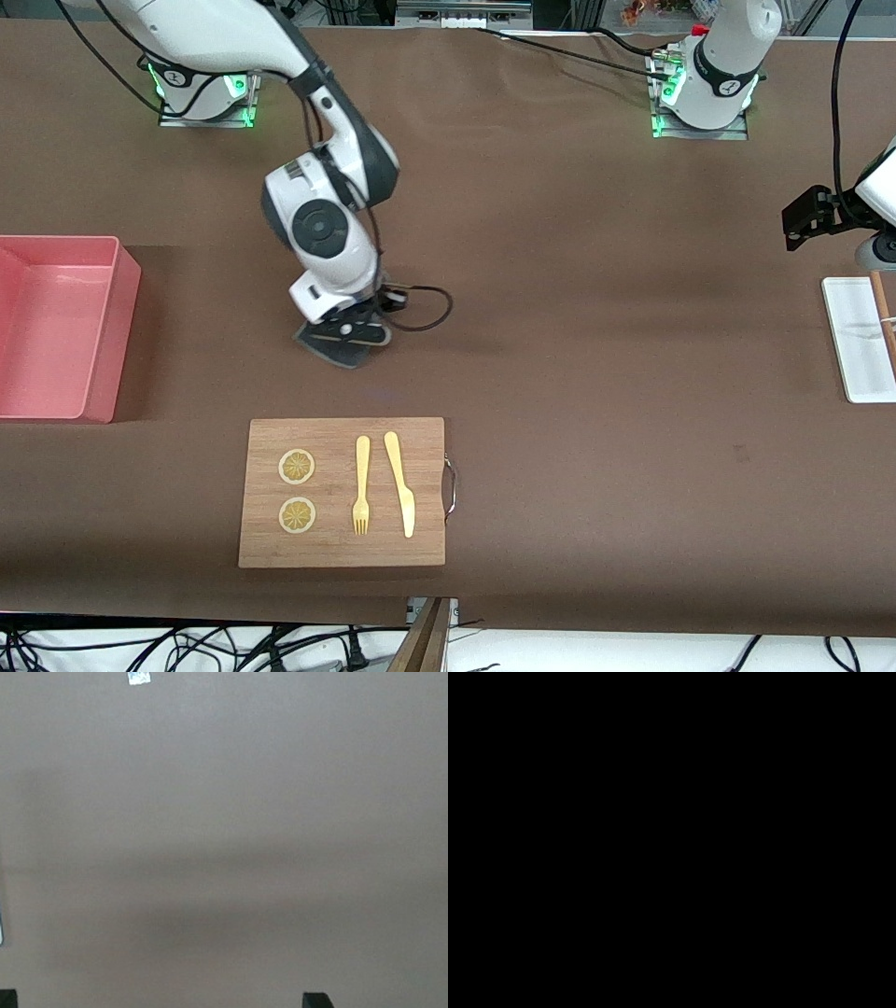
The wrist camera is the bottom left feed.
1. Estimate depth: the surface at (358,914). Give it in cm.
It's 59.6 centimeters away.
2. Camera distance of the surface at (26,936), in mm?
That's 594 millimeters.
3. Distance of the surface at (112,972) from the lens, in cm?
60.5 centimeters or so.
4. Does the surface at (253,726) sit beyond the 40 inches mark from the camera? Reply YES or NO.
NO
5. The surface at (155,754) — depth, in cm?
Looks like 55.5 centimeters.
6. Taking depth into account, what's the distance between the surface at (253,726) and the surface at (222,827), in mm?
I get 124 millimeters.
